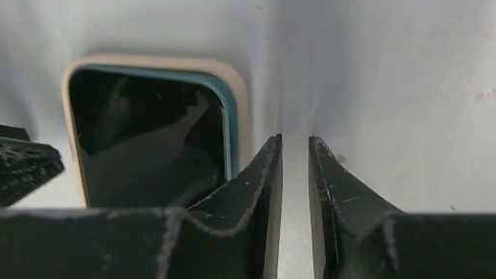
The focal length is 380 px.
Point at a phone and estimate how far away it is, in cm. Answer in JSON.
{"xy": [160, 131], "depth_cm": 14.6}
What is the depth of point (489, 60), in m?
0.134
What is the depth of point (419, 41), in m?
0.135
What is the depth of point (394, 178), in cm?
15.3
